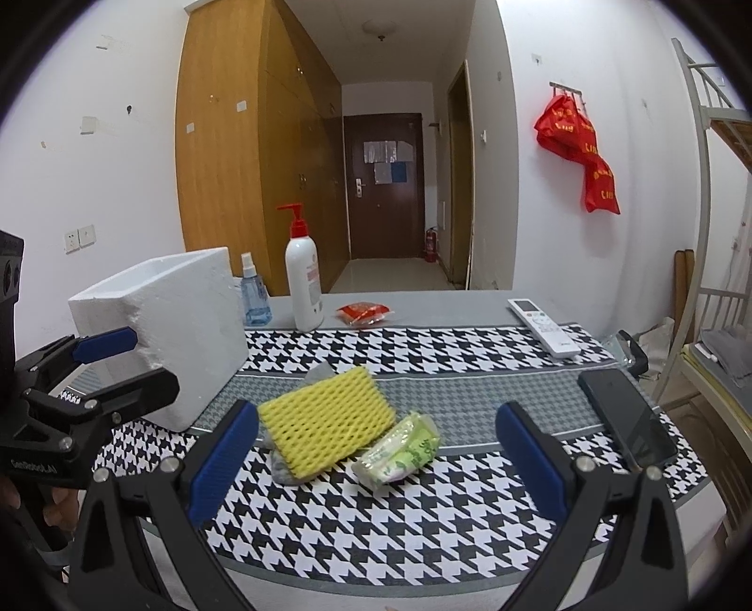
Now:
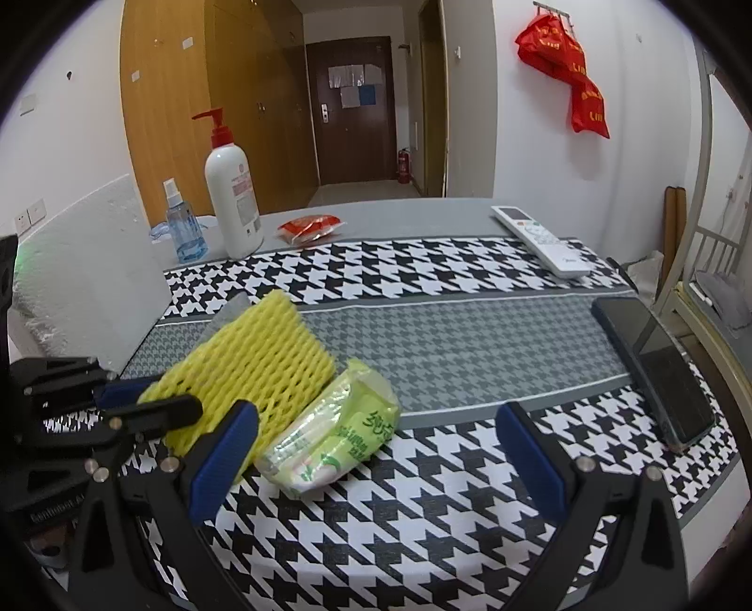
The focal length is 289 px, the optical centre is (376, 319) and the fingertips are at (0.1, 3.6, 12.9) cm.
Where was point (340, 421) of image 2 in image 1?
[406, 443]
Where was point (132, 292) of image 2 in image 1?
[223, 345]
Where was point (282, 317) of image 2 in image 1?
[362, 381]
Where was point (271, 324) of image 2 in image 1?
[356, 386]
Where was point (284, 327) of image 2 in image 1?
[364, 389]
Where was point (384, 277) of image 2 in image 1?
[424, 358]
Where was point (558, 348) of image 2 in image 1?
[547, 408]
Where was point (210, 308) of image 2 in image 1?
[287, 368]
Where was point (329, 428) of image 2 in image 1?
[400, 447]
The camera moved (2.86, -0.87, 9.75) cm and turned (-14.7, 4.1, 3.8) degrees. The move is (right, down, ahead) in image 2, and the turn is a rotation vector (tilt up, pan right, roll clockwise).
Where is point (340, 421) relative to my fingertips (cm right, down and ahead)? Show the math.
Same point in image 1: (406, 443)
Lens distortion: too large to triangulate
Depth by eye ≈ 12.5 cm
Right of the camera ≈ -1.6 cm
Down from the camera ≈ 4.6 cm
From the fingertips = (right, down, depth) - fingertips = (-1.6, 4.6, 12.5) - (0.1, 3.6, 12.9) = (-1.7, 1.0, -0.4) cm
Between the fingers? yes
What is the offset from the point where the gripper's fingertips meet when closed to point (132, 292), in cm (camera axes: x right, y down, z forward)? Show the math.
Same point in image 1: (223, 345)
Lens distortion: too large to triangulate
Depth by eye ≈ 20.8 cm
Right of the camera ≈ -24.1 cm
Down from the camera ≈ -2.7 cm
From the fingertips = (right, down, depth) - fingertips = (-24.1, -2.7, 20.8) - (0.1, 3.6, 12.9) = (-24.2, -6.3, 7.9) cm
Between the fingers? no
